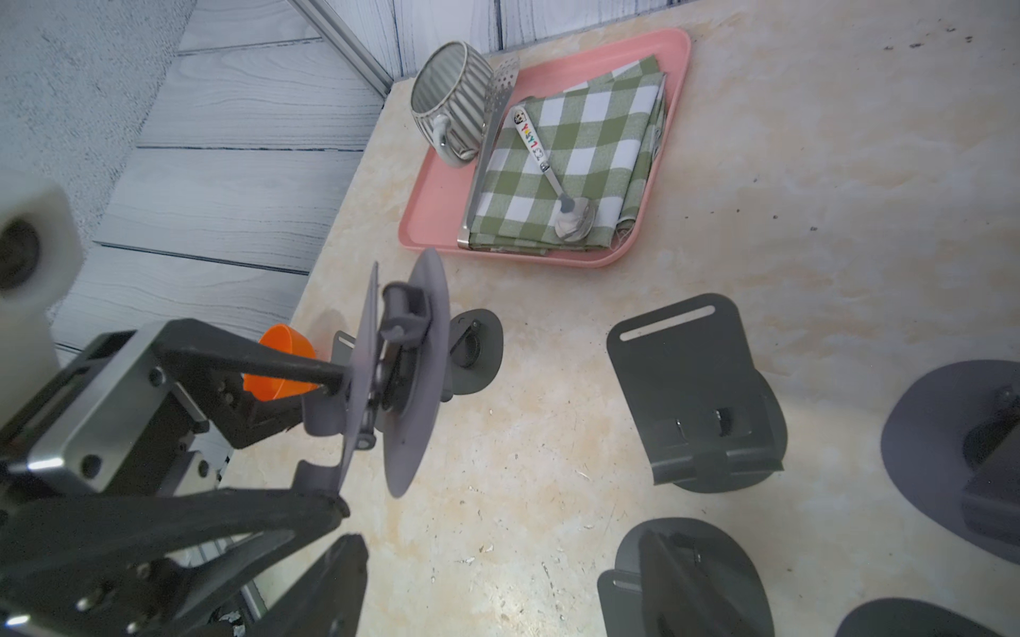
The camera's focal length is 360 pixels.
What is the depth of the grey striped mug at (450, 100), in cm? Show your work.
Actual span ≈ 12.2 cm
Edges: (440, 157), (461, 41)
Span in the image = √((461 - 440)² + (157 - 41)²) = 118 px
Distance from the camera = focal length · actual span / span in the image = 360 · 12.2 / 118 = 37.2 cm
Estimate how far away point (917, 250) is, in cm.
20.2
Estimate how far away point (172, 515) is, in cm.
10.1
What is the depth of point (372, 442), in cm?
14.2
